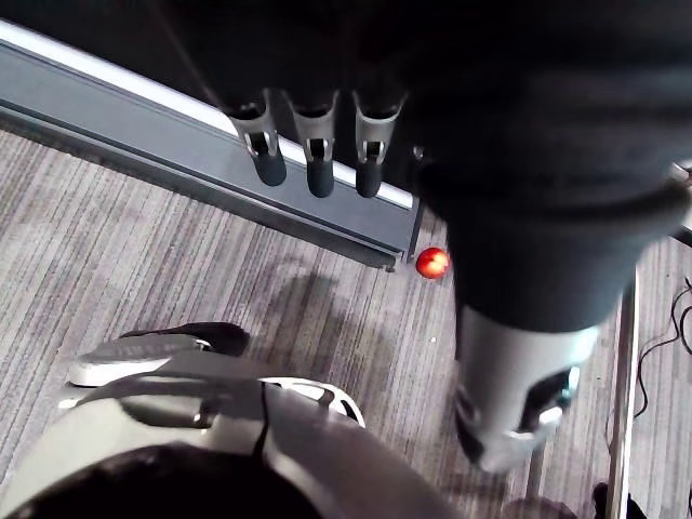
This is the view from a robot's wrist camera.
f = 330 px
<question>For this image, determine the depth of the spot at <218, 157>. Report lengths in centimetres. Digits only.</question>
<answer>44.9</answer>
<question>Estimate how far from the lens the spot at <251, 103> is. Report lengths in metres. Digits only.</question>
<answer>0.112</answer>
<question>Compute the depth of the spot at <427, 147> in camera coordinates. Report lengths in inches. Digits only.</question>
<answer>2.6</answer>
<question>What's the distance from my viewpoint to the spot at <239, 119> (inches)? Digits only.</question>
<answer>4.8</answer>
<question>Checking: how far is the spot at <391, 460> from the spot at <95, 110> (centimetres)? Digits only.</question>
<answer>52.7</answer>
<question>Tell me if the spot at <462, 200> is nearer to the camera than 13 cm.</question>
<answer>yes</answer>
